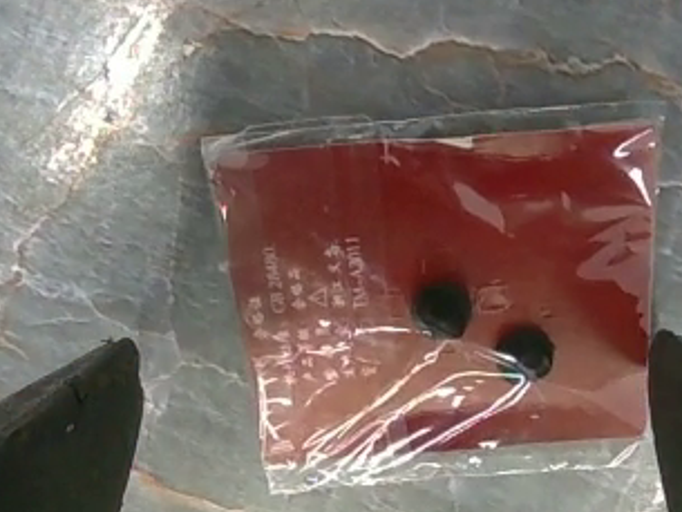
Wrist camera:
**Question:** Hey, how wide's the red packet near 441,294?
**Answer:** ~7.0 centimetres.

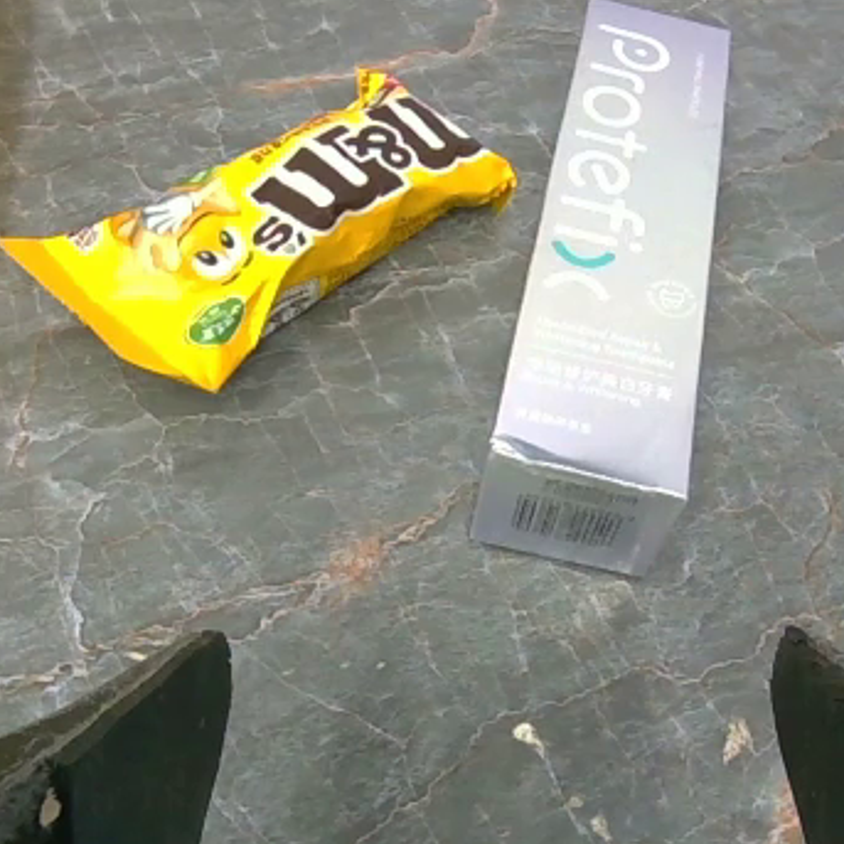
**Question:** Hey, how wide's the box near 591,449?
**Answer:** ~4.2 centimetres.

